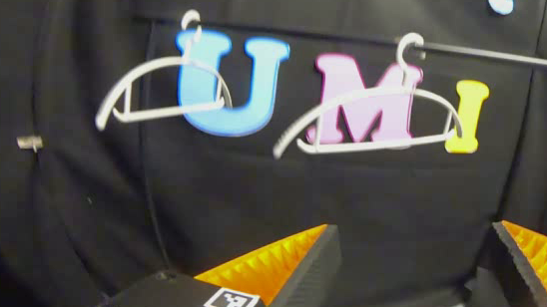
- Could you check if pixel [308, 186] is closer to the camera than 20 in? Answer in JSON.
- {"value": false}
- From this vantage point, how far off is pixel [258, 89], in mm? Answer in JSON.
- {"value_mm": 895}
